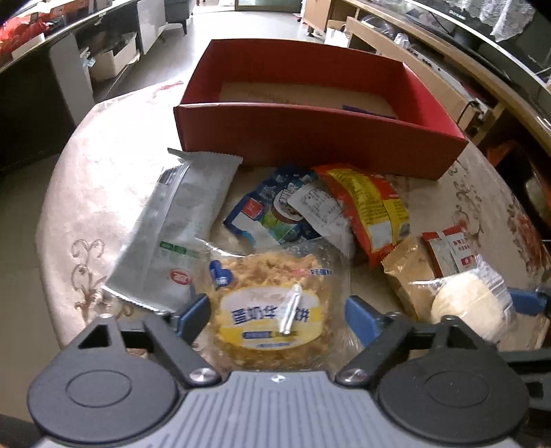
Measured from the camera, the grey pouch at column 183, row 224 is 17.8 cm away.
The camera sees the spot at pixel column 441, row 235 at a depth of 21.7 cm.
The camera sees the spot at pixel column 116, row 149 at a depth of 23.0 cm.
The z-distance from the camera to the spot at pixel column 58, row 204 is 19.3 cm.
Comparing the spot at pixel column 167, row 254 and the spot at pixel column 147, row 332, the more distant object is the spot at pixel column 167, row 254.
From the lens, the spot at pixel column 103, row 206 is about 19.7 cm away.
